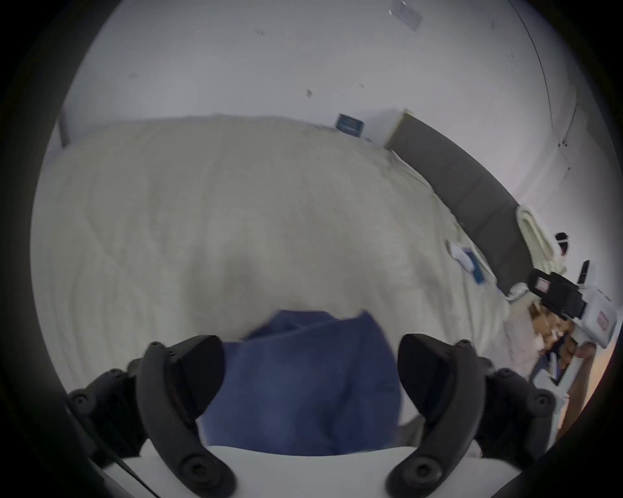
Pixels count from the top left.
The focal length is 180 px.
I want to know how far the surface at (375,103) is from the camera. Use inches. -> 33.8in
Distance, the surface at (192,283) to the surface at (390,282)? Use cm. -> 35.1cm
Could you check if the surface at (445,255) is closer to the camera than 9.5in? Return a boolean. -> false
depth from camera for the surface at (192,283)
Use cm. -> 22.0cm
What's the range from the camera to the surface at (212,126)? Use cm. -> 54.0cm
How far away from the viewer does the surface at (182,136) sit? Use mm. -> 444mm
